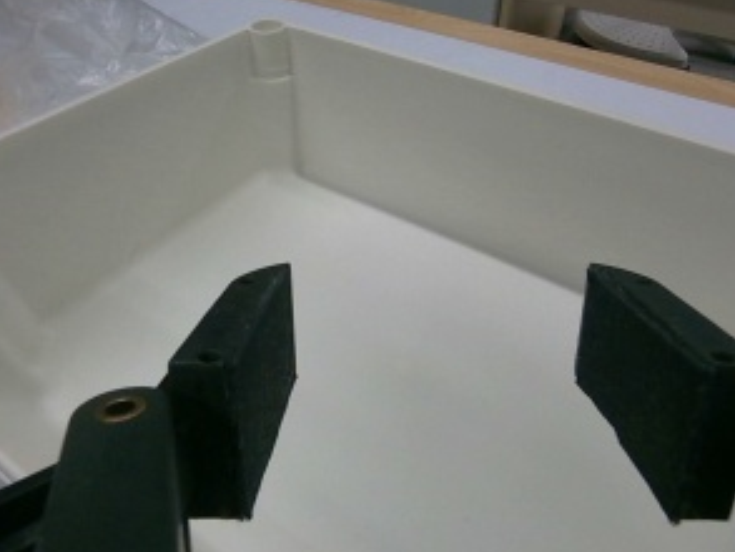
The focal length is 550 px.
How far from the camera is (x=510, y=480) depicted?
18.4 cm

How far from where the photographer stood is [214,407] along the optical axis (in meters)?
0.072

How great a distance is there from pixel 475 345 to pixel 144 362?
134 mm

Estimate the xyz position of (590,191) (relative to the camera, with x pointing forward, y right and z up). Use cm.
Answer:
(21.9, 9.2, 3.5)

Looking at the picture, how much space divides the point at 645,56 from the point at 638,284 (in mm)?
1858

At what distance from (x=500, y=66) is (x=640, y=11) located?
112.0cm

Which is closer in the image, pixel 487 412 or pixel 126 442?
pixel 126 442

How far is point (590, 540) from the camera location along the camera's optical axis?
168 millimetres

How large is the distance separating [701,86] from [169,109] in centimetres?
40.2

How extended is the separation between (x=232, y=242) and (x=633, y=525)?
0.206m

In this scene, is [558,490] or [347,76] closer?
[558,490]

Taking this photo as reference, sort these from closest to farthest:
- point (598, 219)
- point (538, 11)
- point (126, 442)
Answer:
1. point (126, 442)
2. point (598, 219)
3. point (538, 11)

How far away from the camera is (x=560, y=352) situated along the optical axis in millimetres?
221

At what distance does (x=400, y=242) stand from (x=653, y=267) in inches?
4.52

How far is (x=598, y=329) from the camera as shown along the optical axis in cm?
9.9

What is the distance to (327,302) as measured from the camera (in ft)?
0.797

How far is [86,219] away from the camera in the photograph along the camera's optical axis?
0.231m

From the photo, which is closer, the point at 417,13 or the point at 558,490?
the point at 558,490

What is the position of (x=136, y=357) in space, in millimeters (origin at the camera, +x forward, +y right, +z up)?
(223, -92, -33)

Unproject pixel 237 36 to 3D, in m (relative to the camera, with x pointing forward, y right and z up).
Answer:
(0.260, -0.062, 0.114)

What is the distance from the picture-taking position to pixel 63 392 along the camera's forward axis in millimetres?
212

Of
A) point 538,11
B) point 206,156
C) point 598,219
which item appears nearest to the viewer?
point 598,219

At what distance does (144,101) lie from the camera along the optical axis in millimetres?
233
